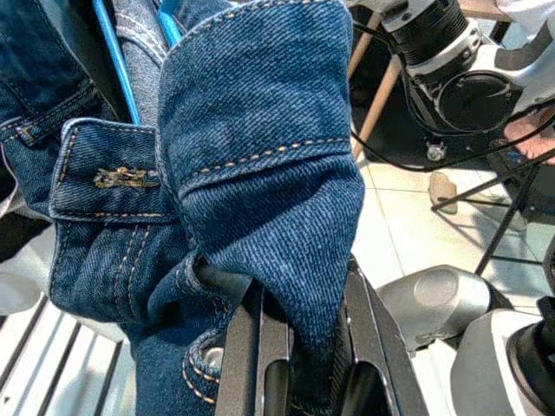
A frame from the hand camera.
Length of the straight line joining the surface at (496, 125) and the surface at (246, 376) (cm)? Number only. 32.6
is the surface at (262, 157) further away than 10 cm from cam
(Y/N) N
ok so the surface at (341, 314) and the surface at (524, 60), which one is further away from the camera in this shot surface at (524, 60)
Work out how far the surface at (480, 345) is from the camera's viewpoint. Measure in cm. Number only. 30.9
Estimate the true distance between the surface at (480, 345) and the surface at (262, 157). Measure in cm. Number only. 32.2
Give me the depth of the surface at (246, 376). Measure in cm. Number only. 6.4
